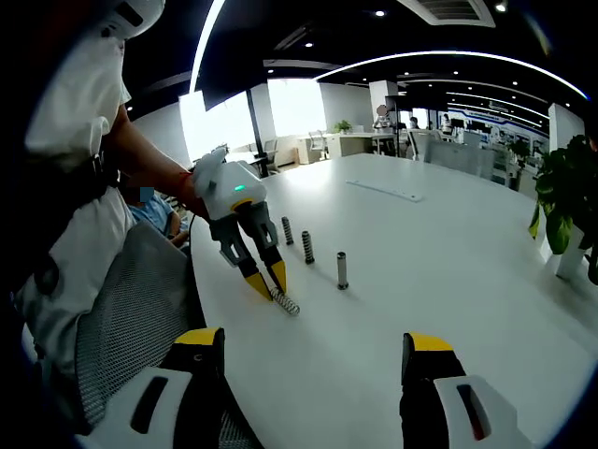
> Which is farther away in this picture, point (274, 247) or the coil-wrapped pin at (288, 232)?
coil-wrapped pin at (288, 232)
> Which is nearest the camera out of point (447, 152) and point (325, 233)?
point (325, 233)
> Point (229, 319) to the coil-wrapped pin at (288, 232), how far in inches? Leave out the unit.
7.8
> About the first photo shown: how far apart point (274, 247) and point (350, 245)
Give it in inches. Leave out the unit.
6.3
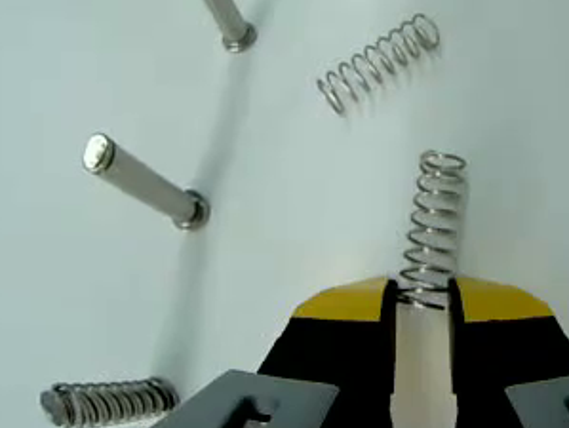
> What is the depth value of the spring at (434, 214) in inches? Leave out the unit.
5.1
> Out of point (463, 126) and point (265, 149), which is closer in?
point (463, 126)
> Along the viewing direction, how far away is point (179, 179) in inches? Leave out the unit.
6.6
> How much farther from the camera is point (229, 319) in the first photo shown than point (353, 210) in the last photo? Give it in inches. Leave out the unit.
4.4
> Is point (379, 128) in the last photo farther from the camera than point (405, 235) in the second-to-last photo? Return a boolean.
False
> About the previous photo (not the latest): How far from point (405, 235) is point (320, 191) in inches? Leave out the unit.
14.1
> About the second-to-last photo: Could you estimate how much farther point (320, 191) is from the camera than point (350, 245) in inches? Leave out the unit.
11.3
